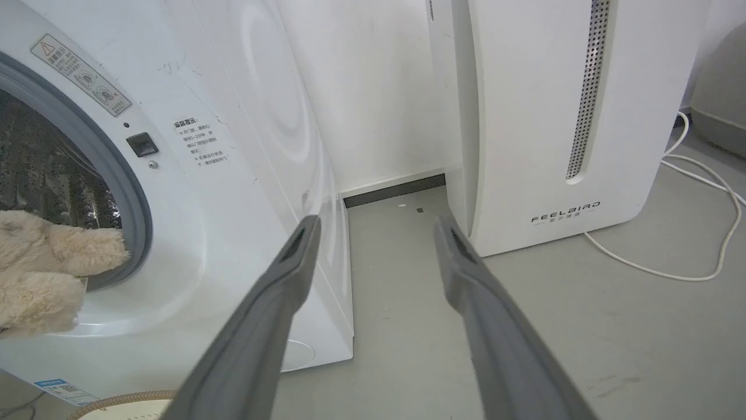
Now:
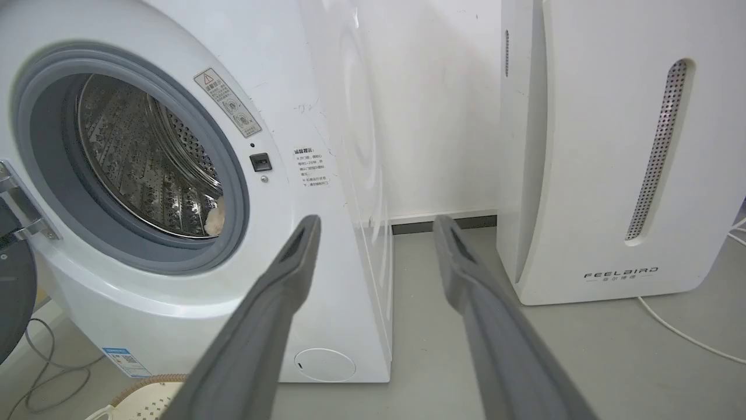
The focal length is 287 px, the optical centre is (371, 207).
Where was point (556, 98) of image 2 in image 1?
[481, 35]
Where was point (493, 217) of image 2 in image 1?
[441, 176]
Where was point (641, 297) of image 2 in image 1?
[587, 233]
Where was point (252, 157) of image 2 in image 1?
[130, 140]
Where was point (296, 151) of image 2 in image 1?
[176, 125]
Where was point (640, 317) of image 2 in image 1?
[587, 252]
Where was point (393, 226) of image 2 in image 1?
[344, 200]
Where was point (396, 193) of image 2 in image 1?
[342, 165]
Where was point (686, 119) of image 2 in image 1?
[614, 45]
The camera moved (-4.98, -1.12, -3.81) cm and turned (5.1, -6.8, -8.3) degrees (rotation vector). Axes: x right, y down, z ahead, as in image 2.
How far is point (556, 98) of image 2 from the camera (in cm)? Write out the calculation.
In image 1: (481, 35)
Lens distortion: small
Corrected for the turn = (481, 35) rotated by (-5.1, 6.8, 8.3) degrees = (538, 79)
Disparity in y = 79 - 98 = -19 px
Pixels from centre = 79 - 207 = -128 px
Depth = (focal length * move down - pixels from centre * move ahead) / disparity = (287 * (-1.12) - (-128) * (-3.81)) / (-19) = (-321.44 - 487.68) / (-19) = -809.12 / (-19) = 42.6 cm
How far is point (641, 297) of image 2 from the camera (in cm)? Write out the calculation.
In image 1: (587, 233)
Lens distortion: too large to triangulate
Depth by eye: about 61.0 cm
